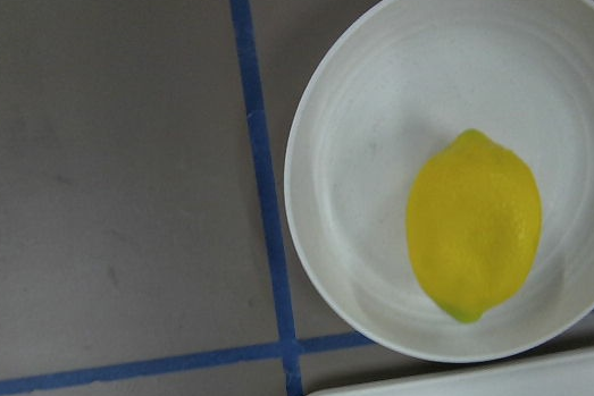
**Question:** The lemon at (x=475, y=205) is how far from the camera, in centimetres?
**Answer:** The lemon at (x=475, y=205) has a depth from the camera of 23.5cm.

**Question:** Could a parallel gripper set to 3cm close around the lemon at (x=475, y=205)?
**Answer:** no

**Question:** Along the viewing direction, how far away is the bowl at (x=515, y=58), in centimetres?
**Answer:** The depth of the bowl at (x=515, y=58) is 27.6cm.

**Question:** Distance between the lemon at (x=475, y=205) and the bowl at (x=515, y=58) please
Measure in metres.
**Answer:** The distance from the lemon at (x=475, y=205) to the bowl at (x=515, y=58) is 0.097m.

